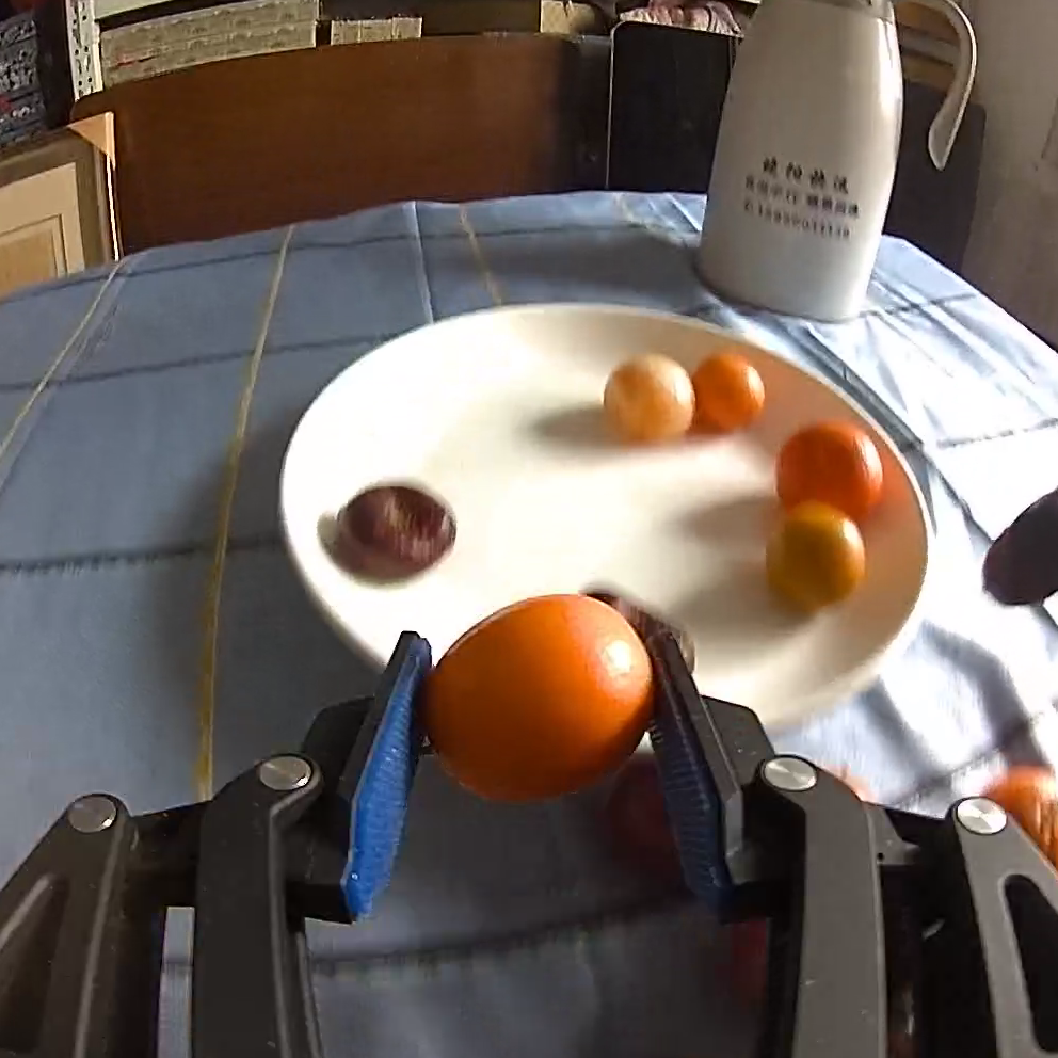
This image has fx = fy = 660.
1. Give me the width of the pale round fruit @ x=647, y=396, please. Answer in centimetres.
roughly 4.2 cm
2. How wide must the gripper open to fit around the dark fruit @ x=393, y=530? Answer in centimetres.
I'd say 4.2 cm.
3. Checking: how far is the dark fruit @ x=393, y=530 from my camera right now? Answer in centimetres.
Somewhere near 22.1 cm.
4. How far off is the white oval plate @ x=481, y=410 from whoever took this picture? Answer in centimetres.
The camera is 31.5 cm from the white oval plate @ x=481, y=410.
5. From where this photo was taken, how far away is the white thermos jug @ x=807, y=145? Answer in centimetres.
Its depth is about 36.7 cm.
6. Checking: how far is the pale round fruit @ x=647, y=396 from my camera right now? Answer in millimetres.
Roughly 290 mm from the viewpoint.
